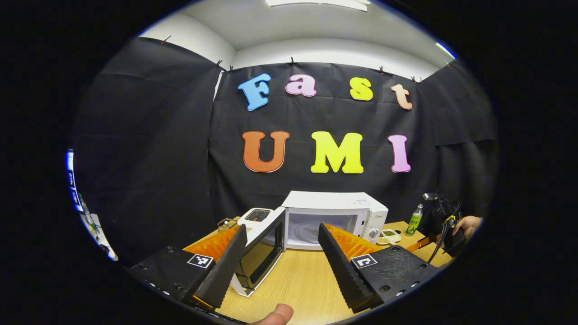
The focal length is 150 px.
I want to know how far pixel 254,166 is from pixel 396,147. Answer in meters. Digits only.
0.988
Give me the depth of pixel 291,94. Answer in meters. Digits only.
0.903
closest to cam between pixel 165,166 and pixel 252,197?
pixel 165,166
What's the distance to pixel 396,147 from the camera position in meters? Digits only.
0.797
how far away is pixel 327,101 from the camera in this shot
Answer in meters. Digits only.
0.878
